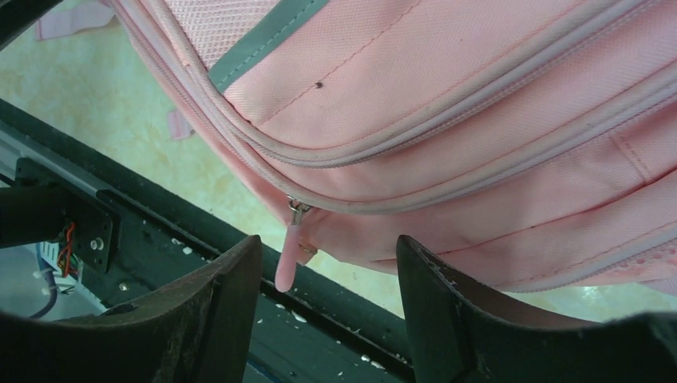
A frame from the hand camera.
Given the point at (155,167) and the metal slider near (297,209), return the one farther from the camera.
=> The point at (155,167), I'd say.
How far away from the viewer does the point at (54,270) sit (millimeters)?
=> Maybe 417 millimeters.
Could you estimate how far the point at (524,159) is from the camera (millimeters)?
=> I'd say 111 millimeters.
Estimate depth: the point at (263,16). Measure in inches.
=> 4.7 inches or so.
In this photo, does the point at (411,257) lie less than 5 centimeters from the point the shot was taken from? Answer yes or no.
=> no
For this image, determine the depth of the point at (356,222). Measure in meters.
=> The depth is 0.158 meters.
